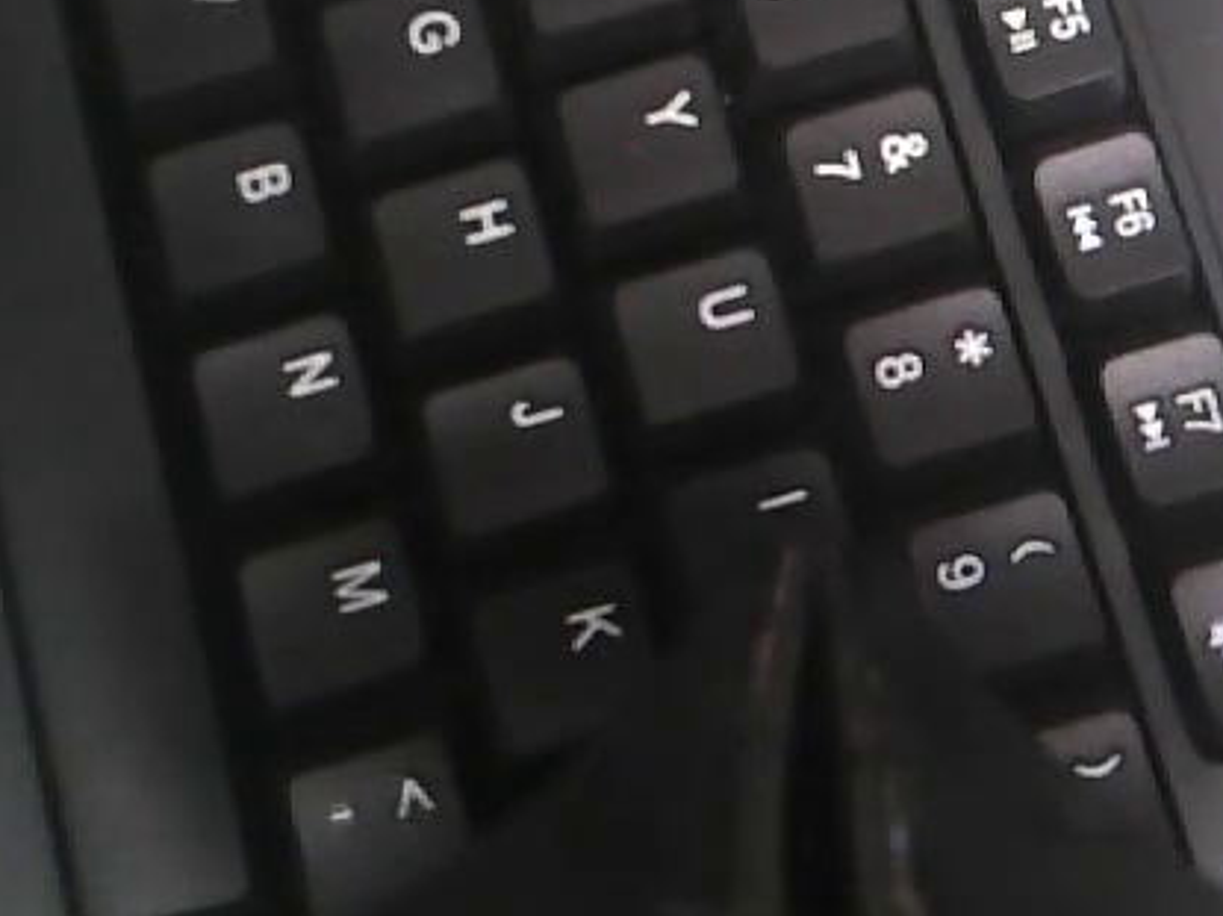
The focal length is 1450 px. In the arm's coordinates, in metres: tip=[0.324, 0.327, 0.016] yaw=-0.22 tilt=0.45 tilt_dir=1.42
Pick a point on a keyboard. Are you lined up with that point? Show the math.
Keyboard: pixel (511, 148)
Where the gripper would land: (813, 709)
Offset right in the picture: about -0.029 m
Offset up in the picture: about 0.051 m
Picture right, in the arm's axes = (cos(yaw), sin(yaw)) = (cos(-0.22), sin(-0.22)) = (0.976, -0.218)
Picture up, in the arm's axes = (-sin(yaw), cos(yaw)) = (0.218, 0.976)
Move = offset right * picture right + offset up * picture up = -0.029 * (0.976, -0.218) + 0.051 * (0.218, 0.976) = (-0.017, 0.056) m
Goal = tip + move = (0.324, 0.327) + (-0.017, 0.056) = (0.307, 0.383) m
Distance to move = sqrt((-0.017)^2 + 0.056^2) = 0.059 m
Lined up (within 0.02 m)? 0.059 >= 0.02, so no
